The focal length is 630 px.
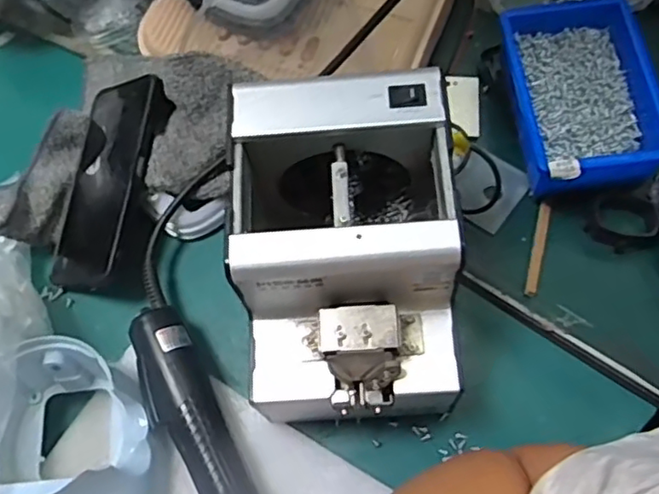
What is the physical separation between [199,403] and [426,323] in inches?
6.25

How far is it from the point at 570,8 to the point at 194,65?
29.4 cm

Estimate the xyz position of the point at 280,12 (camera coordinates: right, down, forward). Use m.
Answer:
(-0.036, -0.169, 0.474)

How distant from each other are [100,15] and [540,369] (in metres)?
0.49

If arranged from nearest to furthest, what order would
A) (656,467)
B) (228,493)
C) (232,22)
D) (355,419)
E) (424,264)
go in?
(656,467) < (424,264) < (228,493) < (355,419) < (232,22)

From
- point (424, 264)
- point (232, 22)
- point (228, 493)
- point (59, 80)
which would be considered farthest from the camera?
point (59, 80)

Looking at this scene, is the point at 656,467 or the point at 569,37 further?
the point at 569,37

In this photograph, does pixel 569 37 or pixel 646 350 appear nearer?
pixel 646 350

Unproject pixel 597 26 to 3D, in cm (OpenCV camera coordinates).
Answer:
(21.2, -17.2, 50.9)

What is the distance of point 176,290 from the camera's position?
48.3cm

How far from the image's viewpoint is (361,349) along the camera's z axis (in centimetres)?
34.5

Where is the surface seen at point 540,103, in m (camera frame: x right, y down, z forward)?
(0.164, -0.109, 0.493)

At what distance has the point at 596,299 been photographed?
1.468ft

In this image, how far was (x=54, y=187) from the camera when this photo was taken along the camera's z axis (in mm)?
506

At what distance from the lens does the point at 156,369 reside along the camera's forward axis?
411mm

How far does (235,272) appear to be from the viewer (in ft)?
1.08

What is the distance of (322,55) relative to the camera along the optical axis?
1.616 ft

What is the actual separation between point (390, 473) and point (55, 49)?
0.48 meters

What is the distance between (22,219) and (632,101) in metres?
0.47

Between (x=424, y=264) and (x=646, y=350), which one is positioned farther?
(x=646, y=350)

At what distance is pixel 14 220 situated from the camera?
47.9 cm

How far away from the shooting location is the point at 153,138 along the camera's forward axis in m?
0.48

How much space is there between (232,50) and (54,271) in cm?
22.4
